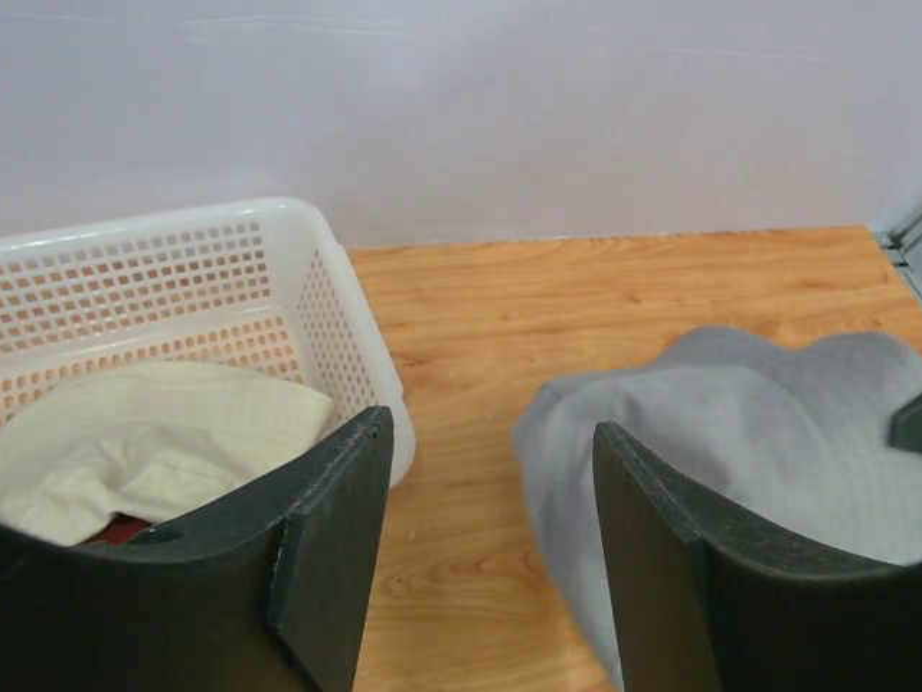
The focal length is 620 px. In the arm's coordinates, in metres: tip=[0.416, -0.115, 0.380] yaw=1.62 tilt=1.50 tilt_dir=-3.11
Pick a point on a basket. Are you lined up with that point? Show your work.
Basket: at (218, 284)
Spot straight below the gripper: (395, 672)
Offset right in the picture ≈ -0.185 m
Offset up in the picture ≈ 0.277 m
Picture right, in the arm's axes = (cos(yaw), sin(yaw)) = (cos(1.62), sin(1.62)) = (-0.049, 0.999)
Picture up, in the arm's axes = (-sin(yaw), cos(yaw)) = (-0.999, -0.049)
Move = offset right × picture right + offset up × picture up = -0.185 × (-0.049, 0.999) + 0.277 × (-0.999, -0.049) = (-0.268, -0.198) m
New position = tip + move = (0.416, -0.115) + (-0.268, -0.198) = (0.148, -0.313) m
Distance to move = √((-0.268)² + (-0.198)²) = 0.333 m
Lined up (within 0.02 m)? 0.333 ≥ 0.02, so no
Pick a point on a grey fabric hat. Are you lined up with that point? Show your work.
Grey fabric hat: at (757, 414)
Spot straight below the gripper: (395, 672)
Offset right in the picture ≈ 0.117 m
Offset up in the picture ≈ 0.052 m
Picture right, in the arm's axes = (cos(yaw), sin(yaw)) = (cos(1.62), sin(1.62)) = (-0.049, 0.999)
Picture up, in the arm's axes = (-sin(yaw), cos(yaw)) = (-0.999, -0.049)
Move = offset right × picture right + offset up × picture up = 0.117 × (-0.049, 0.999) + 0.052 × (-0.999, -0.049) = (-0.058, 0.114) m
New position = tip + move = (0.416, -0.115) + (-0.058, 0.114) = (0.358, -0.001) m
Distance to move = √((-0.058)² + 0.114²) = 0.128 m
Lined up (within 0.02 m)? 0.128 ≥ 0.02, so no
